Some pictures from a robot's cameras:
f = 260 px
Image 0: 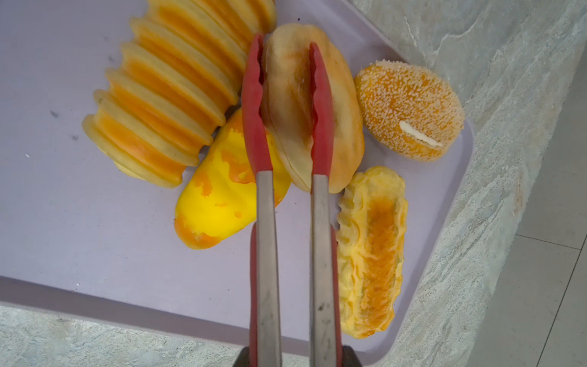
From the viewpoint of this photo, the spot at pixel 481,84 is 30.3 cm away.
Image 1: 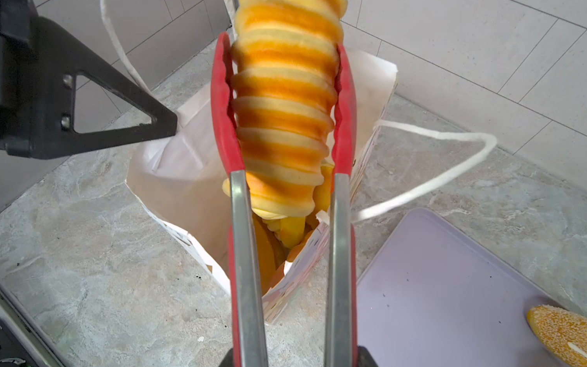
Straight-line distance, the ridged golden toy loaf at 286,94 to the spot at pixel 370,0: 51.6 cm.
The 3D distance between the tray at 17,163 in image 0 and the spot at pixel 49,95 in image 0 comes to 4.2 cm.
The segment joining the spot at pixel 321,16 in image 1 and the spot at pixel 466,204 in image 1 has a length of 46.3 cm.
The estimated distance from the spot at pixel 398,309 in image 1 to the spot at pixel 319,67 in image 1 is 36.8 cm.
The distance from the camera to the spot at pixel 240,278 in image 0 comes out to 21.4 cm.
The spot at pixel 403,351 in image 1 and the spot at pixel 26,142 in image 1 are 43.5 cm apart.
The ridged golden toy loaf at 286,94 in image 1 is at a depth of 11.8 cm.
